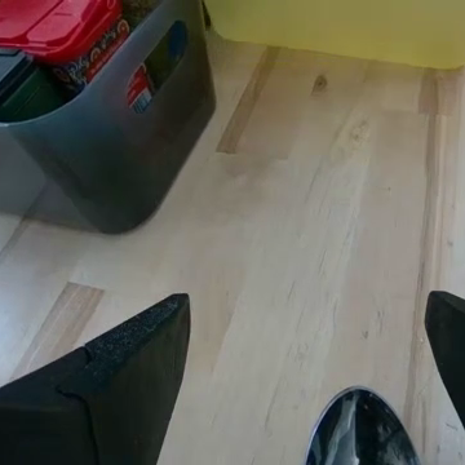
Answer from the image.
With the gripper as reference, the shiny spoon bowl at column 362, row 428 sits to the right.
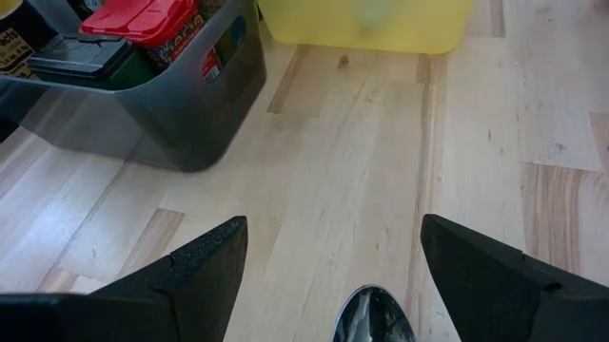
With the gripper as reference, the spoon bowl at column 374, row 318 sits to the right.
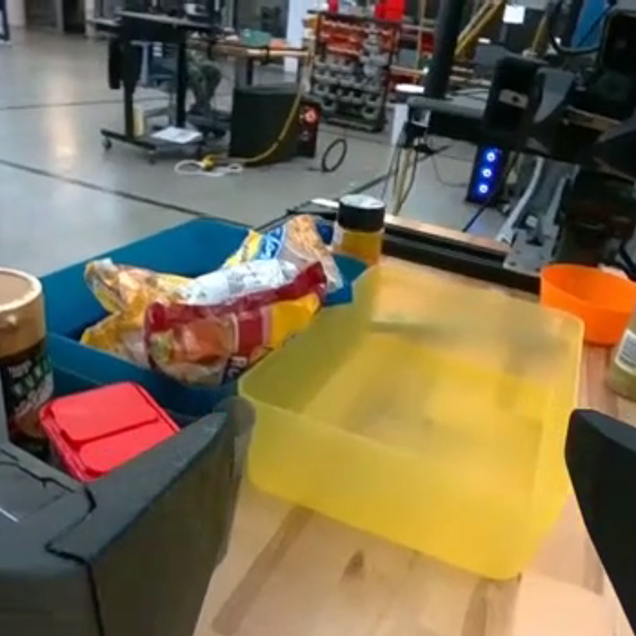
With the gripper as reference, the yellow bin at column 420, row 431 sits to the right.
